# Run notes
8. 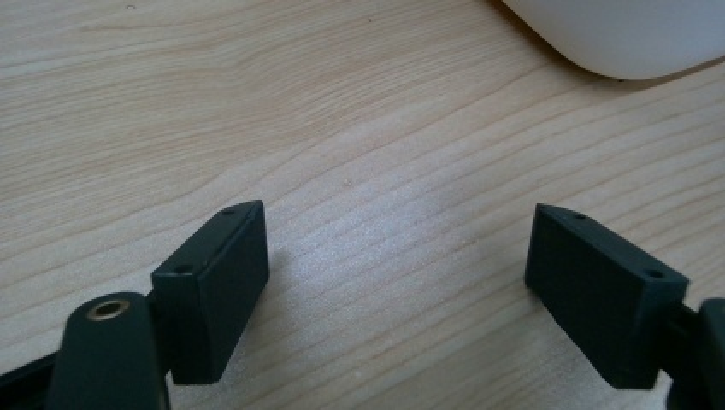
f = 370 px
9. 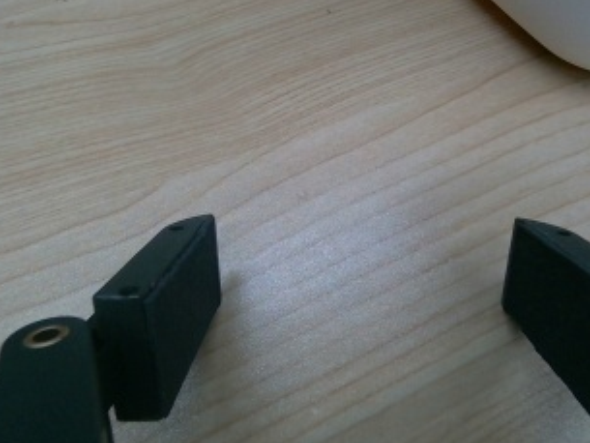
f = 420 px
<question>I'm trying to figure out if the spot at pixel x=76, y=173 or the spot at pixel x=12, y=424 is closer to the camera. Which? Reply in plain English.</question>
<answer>For the spot at pixel x=76, y=173 versus the spot at pixel x=12, y=424, closer to the camera is the spot at pixel x=12, y=424.</answer>
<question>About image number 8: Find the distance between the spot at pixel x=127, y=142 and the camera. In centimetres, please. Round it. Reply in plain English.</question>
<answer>Measured from the camera, the spot at pixel x=127, y=142 is 13 centimeters away.</answer>
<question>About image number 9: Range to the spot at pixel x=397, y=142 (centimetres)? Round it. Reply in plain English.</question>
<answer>Looking through the camera, the spot at pixel x=397, y=142 is about 13 centimeters away.</answer>
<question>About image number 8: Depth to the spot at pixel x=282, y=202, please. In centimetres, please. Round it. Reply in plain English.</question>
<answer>The spot at pixel x=282, y=202 appears at a camera distance of 12 centimeters.</answer>
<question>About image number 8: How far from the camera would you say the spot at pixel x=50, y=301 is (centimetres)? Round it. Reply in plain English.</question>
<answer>The z-distance from the camera to the spot at pixel x=50, y=301 is 10 centimeters.</answer>
